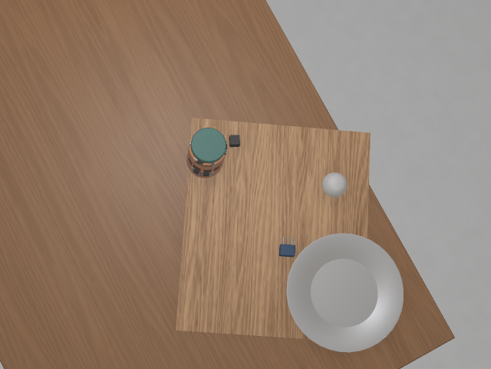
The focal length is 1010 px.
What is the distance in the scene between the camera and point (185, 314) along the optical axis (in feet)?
7.27

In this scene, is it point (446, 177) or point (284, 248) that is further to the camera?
point (446, 177)

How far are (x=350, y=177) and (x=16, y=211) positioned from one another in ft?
2.49

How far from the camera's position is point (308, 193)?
7.568ft

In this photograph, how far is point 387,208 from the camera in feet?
10.42

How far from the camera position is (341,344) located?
87.53 inches

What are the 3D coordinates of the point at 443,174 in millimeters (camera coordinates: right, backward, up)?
(634, -3221, 33)

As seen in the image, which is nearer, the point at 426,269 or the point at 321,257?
the point at 321,257

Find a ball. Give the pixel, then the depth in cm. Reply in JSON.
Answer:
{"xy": [334, 184], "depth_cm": 225.9}

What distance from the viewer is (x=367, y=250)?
89.68 inches

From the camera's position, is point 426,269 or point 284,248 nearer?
point 284,248

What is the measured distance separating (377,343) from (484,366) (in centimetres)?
99.4

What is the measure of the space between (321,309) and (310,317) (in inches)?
1.29

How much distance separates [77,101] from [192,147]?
0.33m

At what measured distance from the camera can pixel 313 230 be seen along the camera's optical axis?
228.8 cm

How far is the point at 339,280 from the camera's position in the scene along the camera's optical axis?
226.4 cm

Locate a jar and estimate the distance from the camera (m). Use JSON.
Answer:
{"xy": [206, 152], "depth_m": 2.155}

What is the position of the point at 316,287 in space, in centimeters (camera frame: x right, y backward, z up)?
(15.9, -225.5, -23.1)

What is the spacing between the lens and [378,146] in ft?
10.56
